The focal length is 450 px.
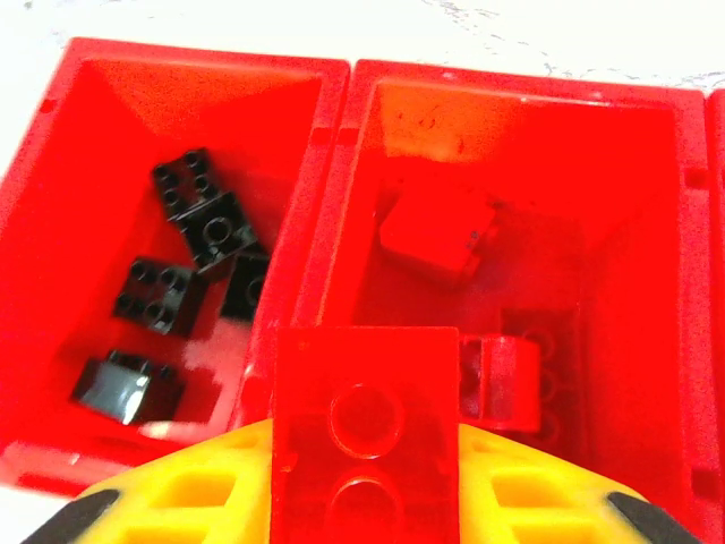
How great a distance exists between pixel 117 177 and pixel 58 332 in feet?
0.242

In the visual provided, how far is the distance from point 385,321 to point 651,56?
20.7cm

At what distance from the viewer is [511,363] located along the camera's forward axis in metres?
0.160

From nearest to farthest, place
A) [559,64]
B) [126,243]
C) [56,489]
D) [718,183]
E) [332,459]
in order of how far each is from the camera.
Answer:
[332,459] < [718,183] < [56,489] < [126,243] < [559,64]

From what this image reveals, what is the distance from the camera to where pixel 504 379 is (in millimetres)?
159

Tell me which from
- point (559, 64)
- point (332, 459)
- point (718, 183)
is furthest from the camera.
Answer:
point (559, 64)

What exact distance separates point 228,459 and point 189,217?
0.162 m

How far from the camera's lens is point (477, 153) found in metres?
0.184

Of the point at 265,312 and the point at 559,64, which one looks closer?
the point at 265,312

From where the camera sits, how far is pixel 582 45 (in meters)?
0.249

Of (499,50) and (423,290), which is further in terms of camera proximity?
(499,50)

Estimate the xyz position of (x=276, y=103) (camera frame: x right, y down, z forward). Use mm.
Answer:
(-35, -70, 180)

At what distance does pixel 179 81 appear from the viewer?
180mm

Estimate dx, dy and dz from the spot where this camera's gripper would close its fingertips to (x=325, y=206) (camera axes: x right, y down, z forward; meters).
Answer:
(-0.012, -0.058, 0.052)

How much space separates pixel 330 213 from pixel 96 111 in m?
0.122

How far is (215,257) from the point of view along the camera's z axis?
8.14 inches

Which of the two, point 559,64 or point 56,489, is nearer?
point 56,489

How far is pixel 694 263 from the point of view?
0.130 m

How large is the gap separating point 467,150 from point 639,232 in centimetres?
7.1

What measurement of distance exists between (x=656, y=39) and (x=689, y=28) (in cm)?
1.9

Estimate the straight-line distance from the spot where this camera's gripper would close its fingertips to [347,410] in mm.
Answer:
27

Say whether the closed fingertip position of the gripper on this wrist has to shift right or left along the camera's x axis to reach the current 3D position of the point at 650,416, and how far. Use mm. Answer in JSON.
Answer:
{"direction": "right", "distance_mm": 88}

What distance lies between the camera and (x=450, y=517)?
0.068m

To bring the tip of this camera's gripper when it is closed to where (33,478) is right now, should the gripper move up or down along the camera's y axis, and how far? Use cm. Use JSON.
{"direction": "down", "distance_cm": 4.2}

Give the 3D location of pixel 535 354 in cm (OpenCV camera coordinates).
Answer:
(6.4, 2.9, 16.5)

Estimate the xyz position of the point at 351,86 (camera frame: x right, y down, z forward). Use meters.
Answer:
(-0.004, -0.068, 0.159)

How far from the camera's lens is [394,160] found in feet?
0.645
